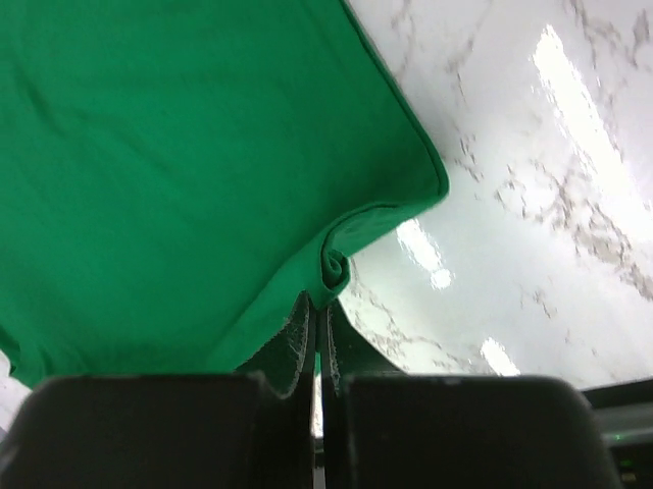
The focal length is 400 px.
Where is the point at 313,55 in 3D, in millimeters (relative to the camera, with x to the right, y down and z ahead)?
(-5, -95, 199)

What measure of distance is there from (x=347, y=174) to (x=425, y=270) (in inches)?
2.89

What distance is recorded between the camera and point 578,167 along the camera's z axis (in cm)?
18.2

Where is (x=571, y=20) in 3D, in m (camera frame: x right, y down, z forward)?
(0.099, -0.090, 0.158)

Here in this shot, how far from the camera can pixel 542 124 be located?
0.179 meters

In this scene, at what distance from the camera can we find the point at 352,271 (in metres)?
0.255

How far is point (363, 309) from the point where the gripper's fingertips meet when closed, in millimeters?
124

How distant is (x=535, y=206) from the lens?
197 millimetres

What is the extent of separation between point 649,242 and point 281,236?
196mm

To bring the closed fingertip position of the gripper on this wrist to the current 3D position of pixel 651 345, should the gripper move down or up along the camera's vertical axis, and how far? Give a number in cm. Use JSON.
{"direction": "down", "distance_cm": 3.3}

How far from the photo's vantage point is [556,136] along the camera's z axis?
0.588ft

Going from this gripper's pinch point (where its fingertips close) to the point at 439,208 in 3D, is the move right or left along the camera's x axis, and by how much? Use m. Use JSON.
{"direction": "right", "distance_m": 0.064}

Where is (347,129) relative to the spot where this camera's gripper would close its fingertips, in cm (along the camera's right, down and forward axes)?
(1.4, -8.2, 6.2)

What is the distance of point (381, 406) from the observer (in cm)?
3.2

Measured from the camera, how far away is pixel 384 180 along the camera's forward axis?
0.713 ft

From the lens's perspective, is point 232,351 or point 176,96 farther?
point 232,351

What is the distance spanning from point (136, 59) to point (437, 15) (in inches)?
6.85

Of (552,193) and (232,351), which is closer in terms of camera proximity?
(552,193)

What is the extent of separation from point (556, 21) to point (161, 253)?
0.285 meters

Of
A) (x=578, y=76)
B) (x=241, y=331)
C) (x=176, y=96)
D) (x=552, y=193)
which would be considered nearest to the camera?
(x=578, y=76)

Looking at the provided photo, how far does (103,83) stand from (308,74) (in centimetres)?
14.2

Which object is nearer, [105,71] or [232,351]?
[105,71]

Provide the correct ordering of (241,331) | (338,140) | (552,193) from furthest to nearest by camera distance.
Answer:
(241,331), (338,140), (552,193)

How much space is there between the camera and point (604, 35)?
0.514 ft

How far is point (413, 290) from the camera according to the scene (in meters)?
0.246

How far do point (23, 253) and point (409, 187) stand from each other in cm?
37.8

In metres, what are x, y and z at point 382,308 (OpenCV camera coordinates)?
(0.038, 0.041, 0.262)
